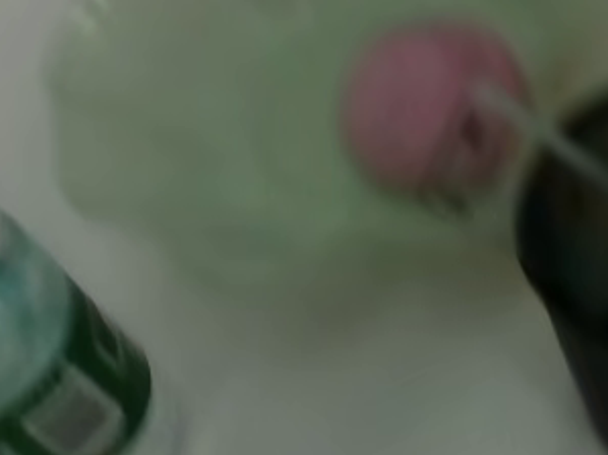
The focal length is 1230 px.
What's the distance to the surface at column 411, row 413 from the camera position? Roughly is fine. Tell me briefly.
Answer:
Roughly 39 cm from the viewpoint.
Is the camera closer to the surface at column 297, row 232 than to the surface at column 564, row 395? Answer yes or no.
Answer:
No.
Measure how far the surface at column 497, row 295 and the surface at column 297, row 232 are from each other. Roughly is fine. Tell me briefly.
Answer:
Around 8 cm.
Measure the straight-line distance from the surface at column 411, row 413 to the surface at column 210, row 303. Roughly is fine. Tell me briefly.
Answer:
Best guess: 9 cm.
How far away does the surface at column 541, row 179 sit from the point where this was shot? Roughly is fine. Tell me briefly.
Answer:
Depth: 30 cm.
